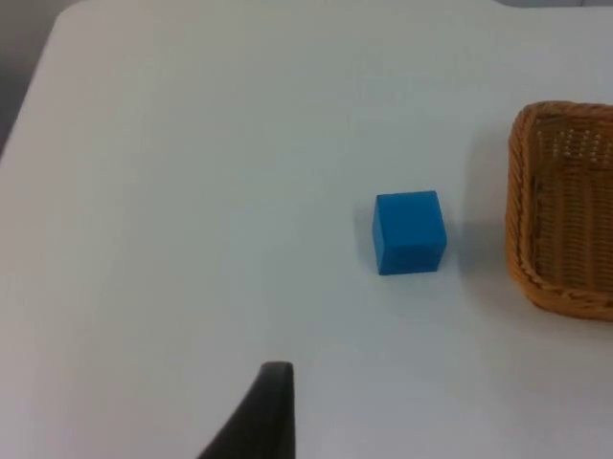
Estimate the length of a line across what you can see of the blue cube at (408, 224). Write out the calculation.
Physical span ≈ 6.5 cm
Endpoints: (406, 192), (412, 272)
Span in pixels = √((412 − 406)² + (272 − 192)²) = 80 px
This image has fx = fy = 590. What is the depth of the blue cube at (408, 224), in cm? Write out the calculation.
Distance from the camera = focal length × physical span ÷ span in pixels = 590 × 6.5 ÷ 80 = 47.9 cm
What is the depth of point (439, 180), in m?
0.538
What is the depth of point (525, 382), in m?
0.434
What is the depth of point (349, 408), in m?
0.426
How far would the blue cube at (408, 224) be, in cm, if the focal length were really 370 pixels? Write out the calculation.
Distance from the camera = focal length × physical span ÷ span in pixels = 370 × 6.5 ÷ 80 = 30.1 cm
